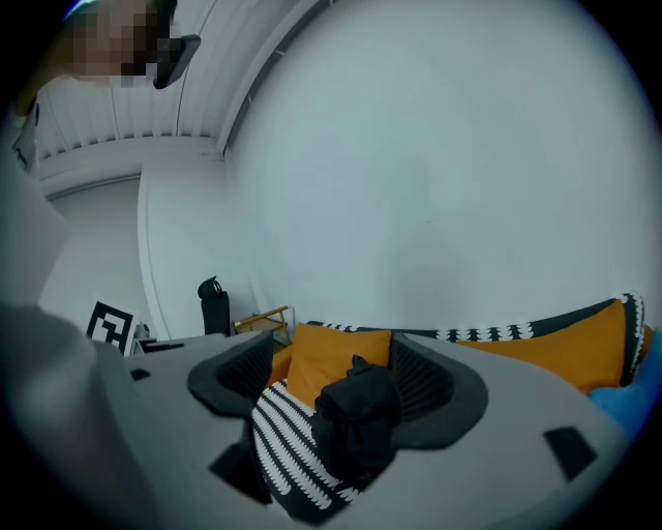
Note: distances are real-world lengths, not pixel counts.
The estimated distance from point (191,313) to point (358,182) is 64.8 inches.
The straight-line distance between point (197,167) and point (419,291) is 90.6 inches.
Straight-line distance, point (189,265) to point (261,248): 29.4 inches.
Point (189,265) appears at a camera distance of 45.5 inches.
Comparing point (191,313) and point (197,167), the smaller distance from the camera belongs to point (191,313).
